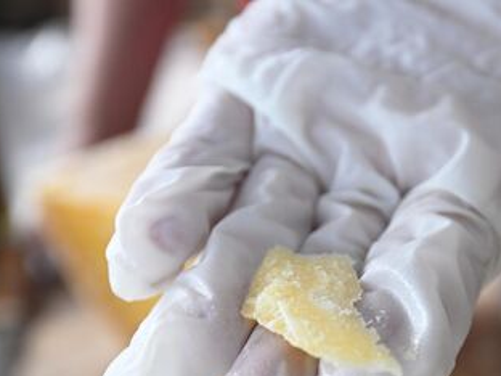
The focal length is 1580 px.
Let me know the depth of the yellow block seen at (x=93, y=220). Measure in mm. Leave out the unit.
934
